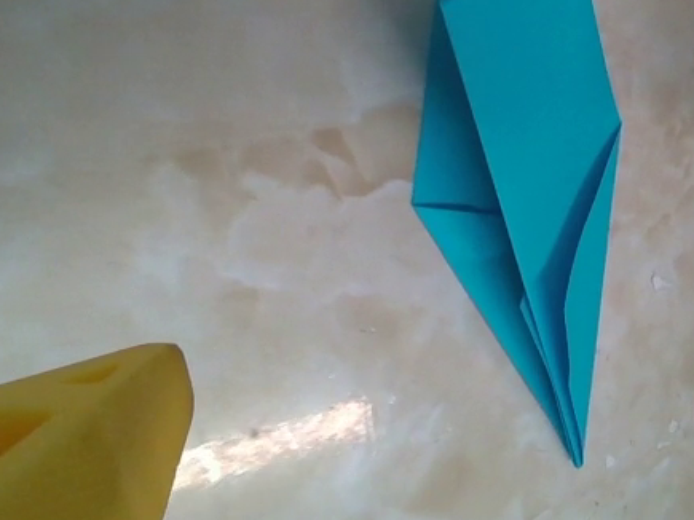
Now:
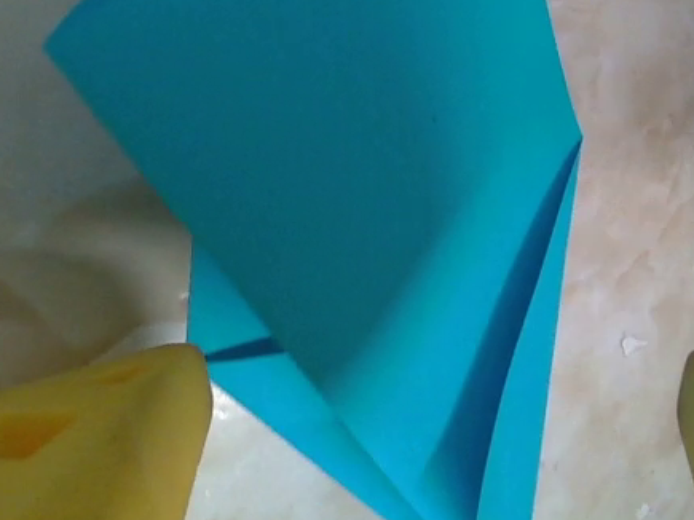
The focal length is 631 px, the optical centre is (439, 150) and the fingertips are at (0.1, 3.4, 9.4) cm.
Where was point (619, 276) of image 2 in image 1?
[649, 227]
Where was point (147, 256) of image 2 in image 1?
[398, 142]
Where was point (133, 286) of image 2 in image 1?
[391, 157]
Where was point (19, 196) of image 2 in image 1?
[354, 98]
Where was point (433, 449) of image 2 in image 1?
[538, 275]
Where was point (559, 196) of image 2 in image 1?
[606, 156]
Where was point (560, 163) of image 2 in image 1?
[607, 135]
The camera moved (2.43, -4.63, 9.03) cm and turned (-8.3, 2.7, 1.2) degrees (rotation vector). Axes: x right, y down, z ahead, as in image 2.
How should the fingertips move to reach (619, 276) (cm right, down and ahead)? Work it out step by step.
Same point in image 1: (649, 227)
Lens distortion: small
Corrected for the turn = (649, 227) rotated by (8.3, -2.7, -1.2) degrees = (616, 131)
Parallax in y = 131 - 276 = -145 px
Pixels from centre = 131 - 150 = -19 px
Depth = (focal length × move down - pixels from centre × move ahead) / parallax = (631 × (-4.63) - (-19) × 9.03) / (-145) = (-2921.53 - (-171.57)) / (-145) = -2749.96 / (-145) = 19.0 cm
Right of the camera = (x - centre x) × depth / focal length = (619 - 439) × 19.0 / 631 = 5.4 cm
Down from the camera = (y - centre y) × depth / focal length = (276 - 150) × 19.0 / 631 = 3.8 cm
From the fingertips = (right, down, depth) - fingertips = (5.4, 3.8, 19.0) - (0.1, 3.4, 9.4) = (5.3, 0.4, 9.6) cm
Would the fingertips close on that exact spot? no
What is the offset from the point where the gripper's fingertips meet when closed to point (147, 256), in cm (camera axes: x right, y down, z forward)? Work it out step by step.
Same point in image 1: (398, 142)
Lens distortion: small
Corrected for the turn = (398, 142) rotated by (8.3, -2.7, -1.2) degrees = (366, 51)
Parallax in x = 366 - 147 = 219 px
Pixels from centre = 366 - 439 = -73 px
Depth = (focal length × move right - pixels from centre × move ahead) / parallax = (631 × 2.43 - (-73) × 9.03) / 219 = (1533.33 - (-659.19)) / 219 = 2192.52 / 219 = 10.0 cm
Right of the camera = (x - centre x) × depth / focal length = (147 - 439) × 10.0 / 631 = -4.6 cm
Down from the camera = (y - centre y) × depth / focal length = (256 - 150) × 10.0 / 631 = 1.7 cm
From the fingertips = (right, down, depth) - fingertips = (-4.6, 1.7, 10.0) - (0.1, 3.4, 9.4) = (-4.7, -1.7, 0.6) cm
Would the fingertips close on that exact spot? maybe
